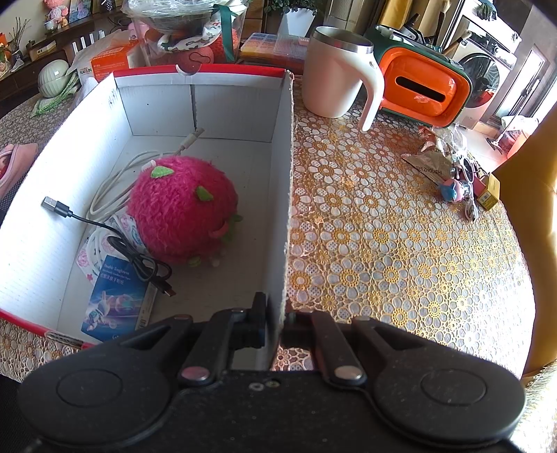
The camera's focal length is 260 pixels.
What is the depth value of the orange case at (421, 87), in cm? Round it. 33 cm
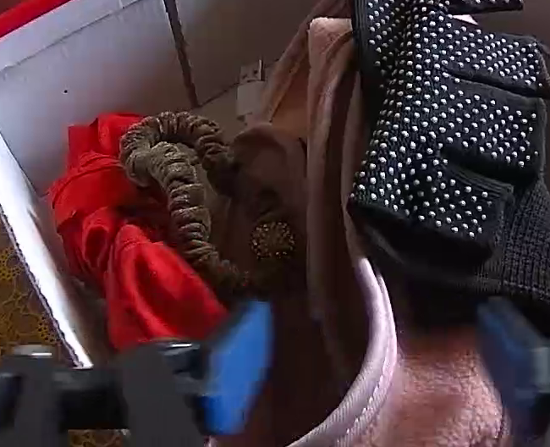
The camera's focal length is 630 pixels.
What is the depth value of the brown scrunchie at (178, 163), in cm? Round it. 20 cm
